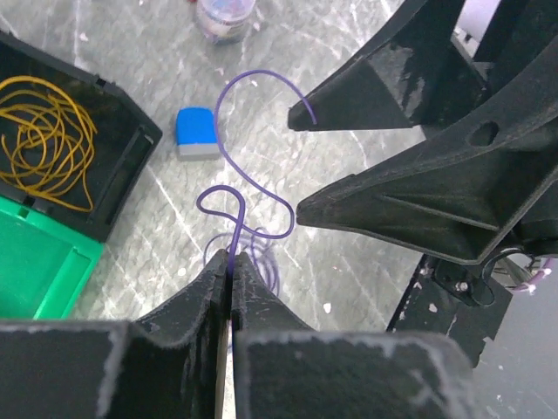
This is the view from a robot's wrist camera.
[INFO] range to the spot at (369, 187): 0.154 m.
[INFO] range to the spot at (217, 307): 0.090 m.
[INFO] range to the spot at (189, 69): 0.411 m.
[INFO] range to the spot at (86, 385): 0.030 m.
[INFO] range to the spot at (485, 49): 0.180 m.
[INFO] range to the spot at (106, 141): 0.365 m.
